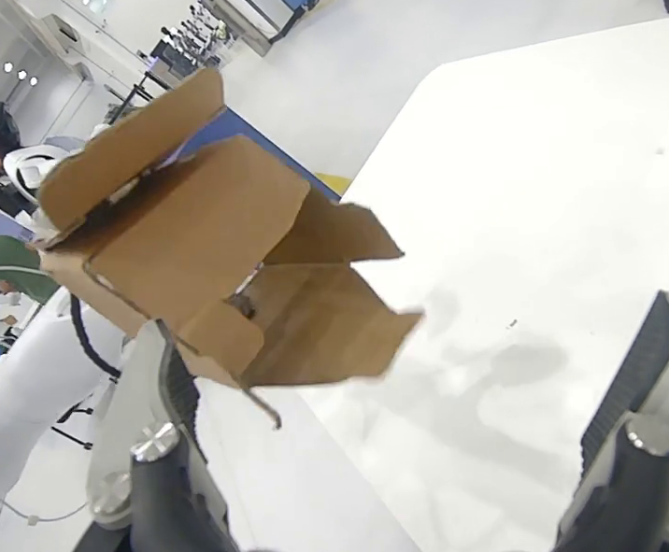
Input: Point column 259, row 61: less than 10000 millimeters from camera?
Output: yes
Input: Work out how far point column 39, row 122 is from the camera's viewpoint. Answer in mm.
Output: The camera is separated from point column 39, row 122 by 5701 millimeters.
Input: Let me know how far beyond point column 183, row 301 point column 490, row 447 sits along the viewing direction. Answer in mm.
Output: Depth-wise, point column 490, row 447 exceeds point column 183, row 301 by 199 millimeters.
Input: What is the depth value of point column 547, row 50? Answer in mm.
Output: The estimated depth of point column 547, row 50 from the camera is 586 millimeters.
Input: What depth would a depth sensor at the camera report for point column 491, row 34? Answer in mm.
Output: Looking through the camera, point column 491, row 34 is about 2070 millimeters away.
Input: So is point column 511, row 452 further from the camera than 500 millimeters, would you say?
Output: no
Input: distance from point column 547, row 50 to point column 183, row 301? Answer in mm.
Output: distance from point column 547, row 50 to point column 183, row 301 is roughly 630 millimeters
